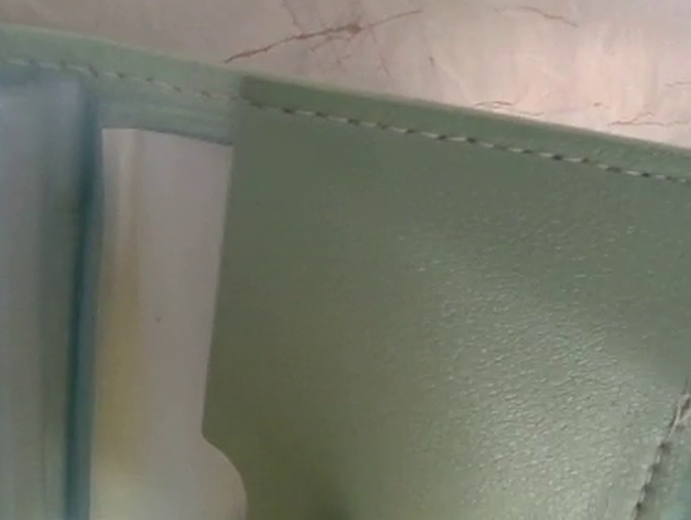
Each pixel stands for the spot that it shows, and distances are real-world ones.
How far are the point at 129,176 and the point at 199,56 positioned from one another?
18 millimetres

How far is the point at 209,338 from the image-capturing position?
93 mm

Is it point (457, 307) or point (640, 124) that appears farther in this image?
point (640, 124)

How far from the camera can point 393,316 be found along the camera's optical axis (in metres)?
0.081

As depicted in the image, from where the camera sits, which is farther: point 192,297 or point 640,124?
point 640,124

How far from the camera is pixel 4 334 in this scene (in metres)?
0.079

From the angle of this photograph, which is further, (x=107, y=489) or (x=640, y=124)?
(x=640, y=124)

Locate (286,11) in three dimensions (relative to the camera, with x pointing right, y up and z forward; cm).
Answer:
(-0.8, 3.2, 9.7)

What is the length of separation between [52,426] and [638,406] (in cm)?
7.0

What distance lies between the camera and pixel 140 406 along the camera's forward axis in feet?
0.306

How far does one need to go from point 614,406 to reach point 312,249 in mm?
39

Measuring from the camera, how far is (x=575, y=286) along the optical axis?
7.8 centimetres

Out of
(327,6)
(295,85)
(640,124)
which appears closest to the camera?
(295,85)

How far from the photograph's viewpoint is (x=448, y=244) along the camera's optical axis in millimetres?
78

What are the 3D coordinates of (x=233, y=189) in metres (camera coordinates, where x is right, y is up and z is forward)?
(-0.012, 0.008, 0.080)

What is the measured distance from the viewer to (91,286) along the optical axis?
0.086 metres

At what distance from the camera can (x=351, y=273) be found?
8.0cm

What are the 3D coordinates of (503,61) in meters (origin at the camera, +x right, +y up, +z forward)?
(0.029, 0.036, 0.134)

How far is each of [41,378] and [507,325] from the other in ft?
0.180

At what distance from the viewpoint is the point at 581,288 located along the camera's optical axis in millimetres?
78

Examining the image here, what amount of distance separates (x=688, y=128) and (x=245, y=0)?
0.158 meters

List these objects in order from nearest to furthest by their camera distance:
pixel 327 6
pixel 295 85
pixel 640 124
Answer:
pixel 295 85, pixel 327 6, pixel 640 124
